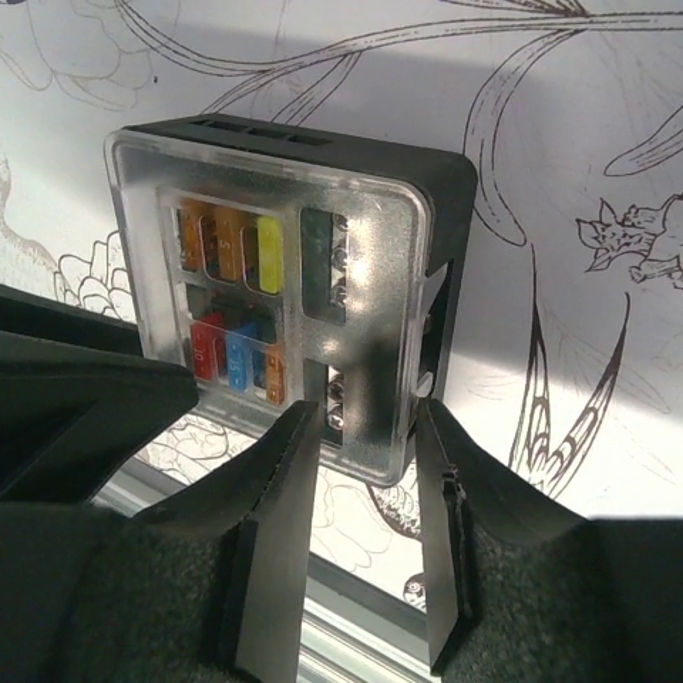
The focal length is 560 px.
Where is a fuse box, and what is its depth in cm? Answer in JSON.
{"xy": [293, 255], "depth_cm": 13.1}
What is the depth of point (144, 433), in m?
0.152
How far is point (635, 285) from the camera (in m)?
0.135
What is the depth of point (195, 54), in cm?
15.9
